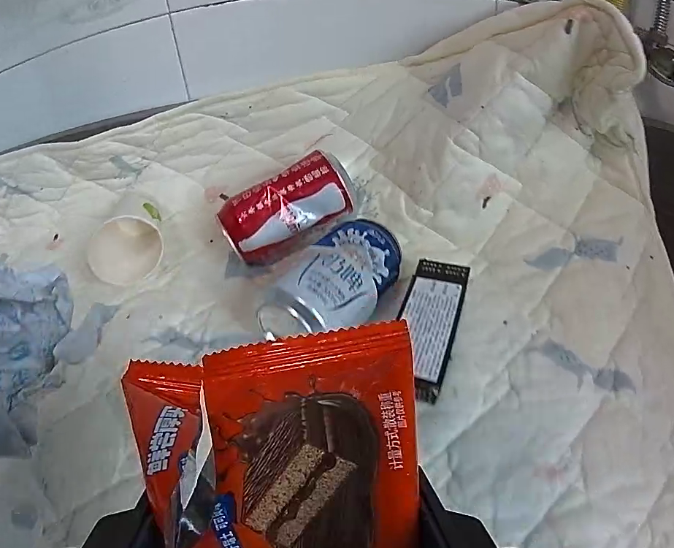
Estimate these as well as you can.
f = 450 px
Could you tell me how far apart point x=561, y=189 and the torn orange foil snack wrapper near x=287, y=522 really are?
A. 11 cm
B. 38 cm
C. 6 cm
D. 20 cm
-> B
Find the depth of point x=561, y=189.
A. 37 cm
B. 13 cm
C. 62 cm
D. 22 cm
-> A
Estimate depth: the torn orange foil snack wrapper near x=287, y=522.
A. 5 cm
B. 9 cm
-> B
At what distance from the camera does point x=152, y=134 appear?
A. 43 cm
B. 26 cm
-> A
Which sits in front relative to the camera, point x=90, y=446 or point x=591, y=520?
A. point x=591, y=520
B. point x=90, y=446
-> A
Let me know the depth of point x=311, y=68.
A. 24 cm
B. 7 cm
C. 13 cm
D. 43 cm
-> D
What depth does the camera see point x=533, y=481 at?
A. 12 cm
B. 23 cm
-> B
What's the distance to point x=551, y=487 from the camera position?
A. 23 cm
B. 38 cm
C. 14 cm
D. 62 cm
-> A
